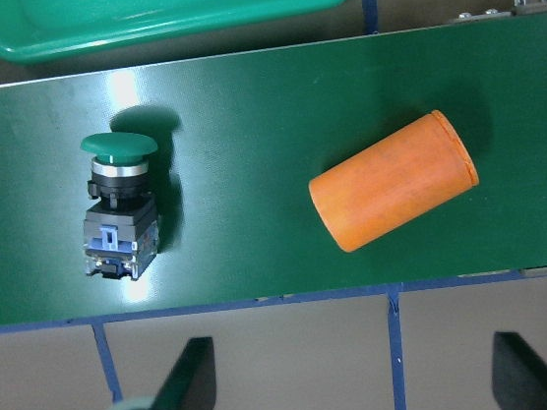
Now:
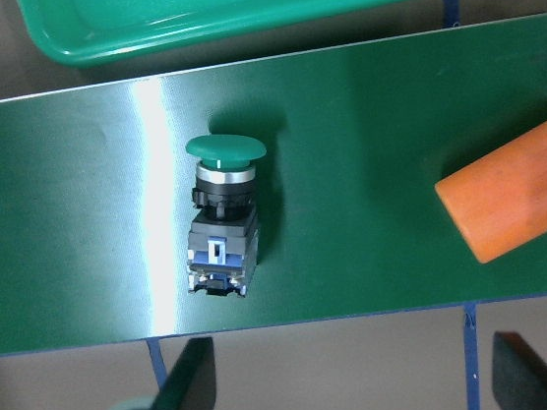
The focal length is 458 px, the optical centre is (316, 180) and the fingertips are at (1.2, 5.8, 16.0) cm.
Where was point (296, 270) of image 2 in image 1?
[194, 257]
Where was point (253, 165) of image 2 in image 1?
[145, 160]
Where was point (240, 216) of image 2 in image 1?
[133, 207]
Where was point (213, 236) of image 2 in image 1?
[106, 224]
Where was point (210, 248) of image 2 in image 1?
[103, 235]
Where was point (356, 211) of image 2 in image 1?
[248, 204]
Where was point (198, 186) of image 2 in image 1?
[93, 179]
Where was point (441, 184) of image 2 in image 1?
[313, 181]
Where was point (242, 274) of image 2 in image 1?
[132, 259]
